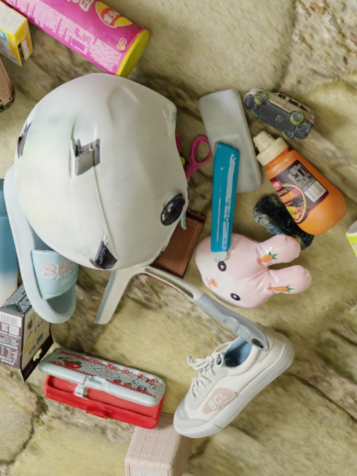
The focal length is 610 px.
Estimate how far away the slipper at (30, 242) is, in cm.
87.7
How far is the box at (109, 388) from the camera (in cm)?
96.9
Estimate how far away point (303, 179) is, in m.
0.74
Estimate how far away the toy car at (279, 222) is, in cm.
80.8
